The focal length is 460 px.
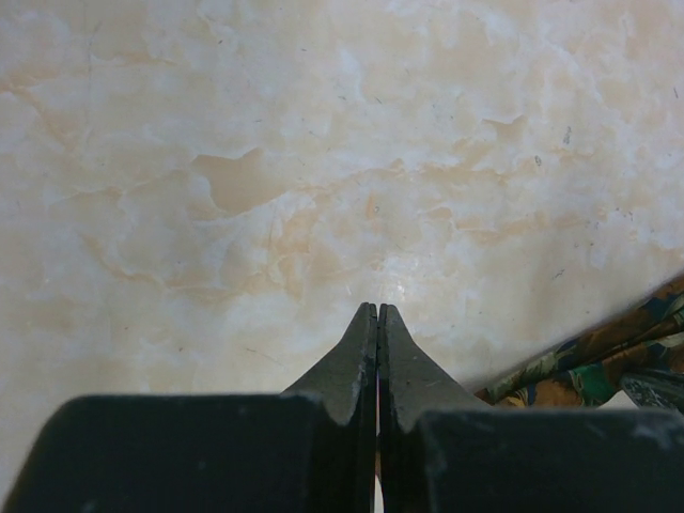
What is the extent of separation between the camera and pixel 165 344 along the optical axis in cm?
21.7

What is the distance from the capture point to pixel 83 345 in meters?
0.209

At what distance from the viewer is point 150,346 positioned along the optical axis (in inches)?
8.47

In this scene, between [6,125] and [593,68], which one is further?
[593,68]

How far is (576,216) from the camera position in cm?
26.7

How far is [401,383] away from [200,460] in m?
0.058

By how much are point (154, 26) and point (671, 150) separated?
0.307 meters

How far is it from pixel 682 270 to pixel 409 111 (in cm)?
21.9

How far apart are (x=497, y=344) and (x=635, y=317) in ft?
0.329

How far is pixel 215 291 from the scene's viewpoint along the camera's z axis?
22.0cm

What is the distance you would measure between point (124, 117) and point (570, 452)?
21.9 cm

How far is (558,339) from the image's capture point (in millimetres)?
271

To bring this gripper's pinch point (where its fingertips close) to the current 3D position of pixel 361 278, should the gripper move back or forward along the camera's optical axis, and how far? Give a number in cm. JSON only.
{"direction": "forward", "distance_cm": 8.9}

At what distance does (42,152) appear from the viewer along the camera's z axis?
0.200 m

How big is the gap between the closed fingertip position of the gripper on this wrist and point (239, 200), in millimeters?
103

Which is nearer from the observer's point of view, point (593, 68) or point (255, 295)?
point (255, 295)

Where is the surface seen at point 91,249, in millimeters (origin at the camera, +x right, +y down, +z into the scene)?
(-107, -3, 207)

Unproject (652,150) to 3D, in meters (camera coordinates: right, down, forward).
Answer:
(0.199, -0.068, 0.278)

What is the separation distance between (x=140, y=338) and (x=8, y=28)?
0.136m

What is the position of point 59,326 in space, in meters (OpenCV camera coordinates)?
(-0.120, 0.030, 0.206)

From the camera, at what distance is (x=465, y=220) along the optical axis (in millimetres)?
249

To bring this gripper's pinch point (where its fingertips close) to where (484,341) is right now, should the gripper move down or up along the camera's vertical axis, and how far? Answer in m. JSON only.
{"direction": "down", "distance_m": 0.029}

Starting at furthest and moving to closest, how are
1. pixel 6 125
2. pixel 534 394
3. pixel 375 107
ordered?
pixel 534 394 > pixel 375 107 > pixel 6 125

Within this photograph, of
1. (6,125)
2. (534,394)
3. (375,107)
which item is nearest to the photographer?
(6,125)

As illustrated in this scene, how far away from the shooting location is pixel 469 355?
256 mm

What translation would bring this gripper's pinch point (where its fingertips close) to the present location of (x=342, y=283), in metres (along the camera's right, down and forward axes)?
(-0.011, -0.006, 0.086)

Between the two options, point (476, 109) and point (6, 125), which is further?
point (476, 109)
